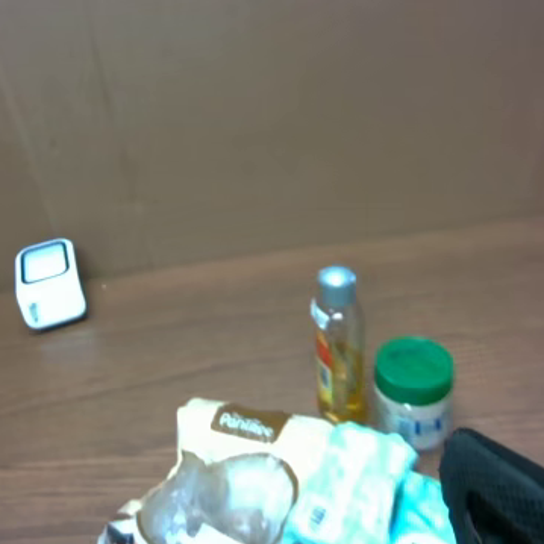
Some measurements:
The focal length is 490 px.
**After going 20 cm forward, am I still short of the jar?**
Yes.

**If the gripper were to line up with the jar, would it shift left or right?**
Right.

